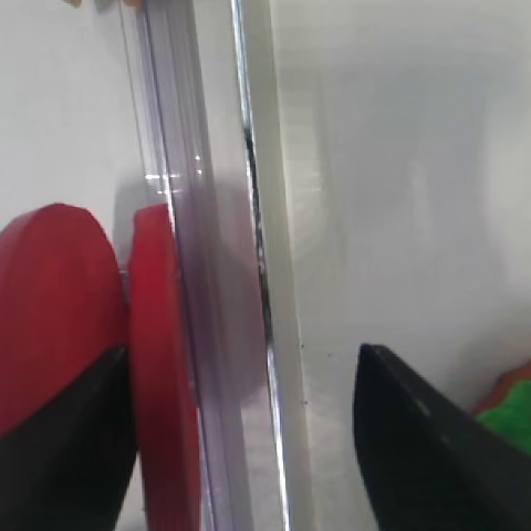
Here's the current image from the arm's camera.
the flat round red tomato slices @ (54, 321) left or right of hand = left
